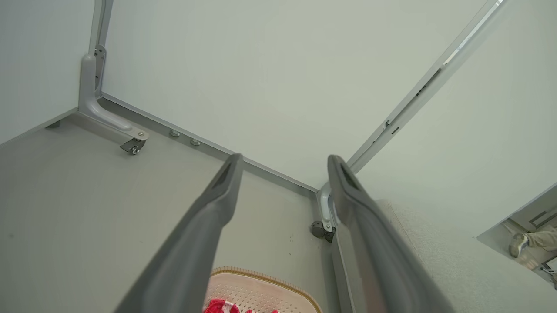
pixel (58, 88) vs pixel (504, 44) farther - pixel (504, 44)
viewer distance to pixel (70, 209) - 49.1 cm
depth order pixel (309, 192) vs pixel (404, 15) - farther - pixel (309, 192)
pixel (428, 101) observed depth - 75.8 cm
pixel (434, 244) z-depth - 53.9 cm
